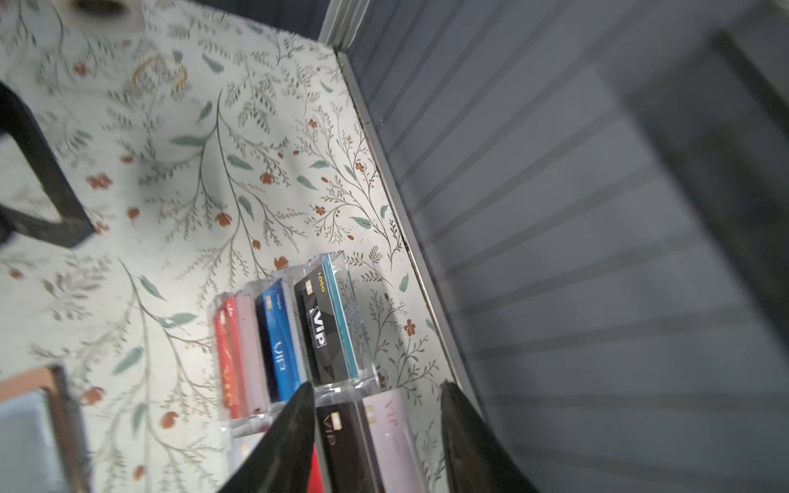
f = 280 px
How far in front of the tool tip does the black card @ 313,300 sit along the approach axis, ignoring sideways offset?
Roughly 0.128 metres.
How far apart sideways are the gripper tips and the black card @ 313,300, and in what direction?
Roughly 0.054 metres left for the black card @ 313,300.
